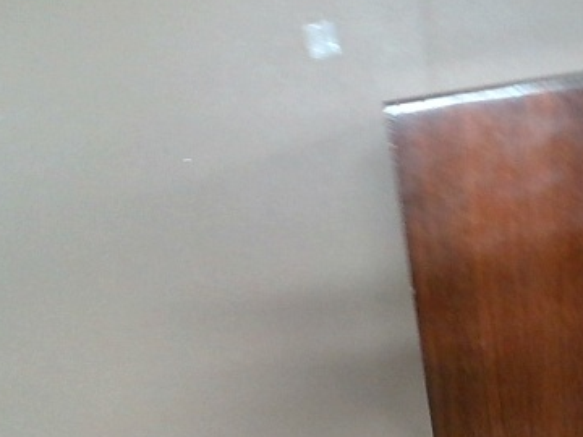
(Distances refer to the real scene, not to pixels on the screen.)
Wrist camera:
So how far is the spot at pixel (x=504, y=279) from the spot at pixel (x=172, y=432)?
41.7cm
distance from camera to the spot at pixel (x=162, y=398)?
64.2cm
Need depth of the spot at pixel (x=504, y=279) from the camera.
35.9cm
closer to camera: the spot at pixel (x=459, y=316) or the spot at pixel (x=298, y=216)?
the spot at pixel (x=459, y=316)
